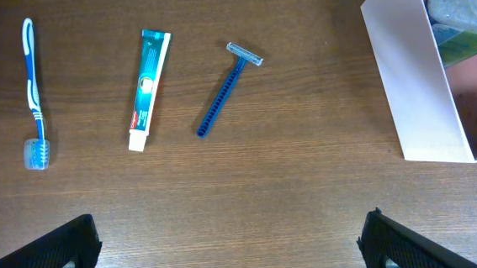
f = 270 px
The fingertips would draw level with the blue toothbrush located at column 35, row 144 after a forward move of 8.1 inches.
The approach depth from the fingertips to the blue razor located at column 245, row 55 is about 9.9 inches.
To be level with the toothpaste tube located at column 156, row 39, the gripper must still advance 10.7 inches.
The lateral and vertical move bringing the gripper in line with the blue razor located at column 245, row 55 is 0.6 inches right and 0.5 inches up.
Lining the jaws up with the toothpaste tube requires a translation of 3.6 inches left and 1.1 inches up.
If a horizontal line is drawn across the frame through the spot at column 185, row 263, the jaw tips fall above it.
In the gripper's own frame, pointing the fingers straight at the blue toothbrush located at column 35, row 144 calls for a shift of 9.0 inches left and 3.2 inches down.
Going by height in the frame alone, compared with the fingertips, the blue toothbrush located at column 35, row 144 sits higher.
